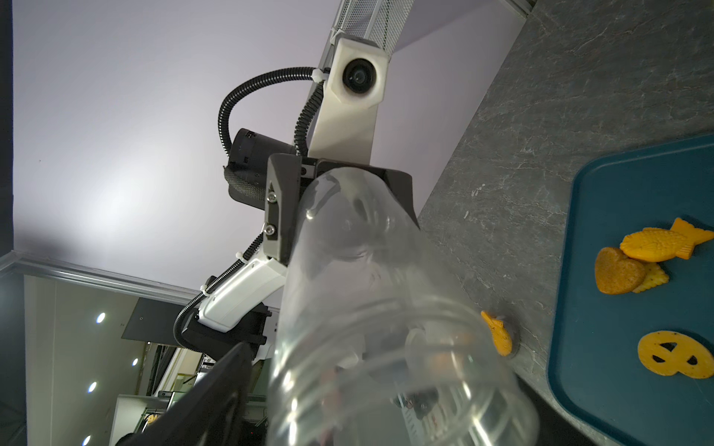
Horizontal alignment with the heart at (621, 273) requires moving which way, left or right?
right
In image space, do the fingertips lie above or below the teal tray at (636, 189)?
below
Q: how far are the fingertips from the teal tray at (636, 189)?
15.9in
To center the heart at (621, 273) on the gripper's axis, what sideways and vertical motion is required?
11.3in right, 3.4in down
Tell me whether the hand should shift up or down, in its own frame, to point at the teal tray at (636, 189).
down
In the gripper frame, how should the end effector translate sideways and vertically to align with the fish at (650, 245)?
11.9in right, 2.1in down
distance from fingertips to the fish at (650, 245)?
13.7in
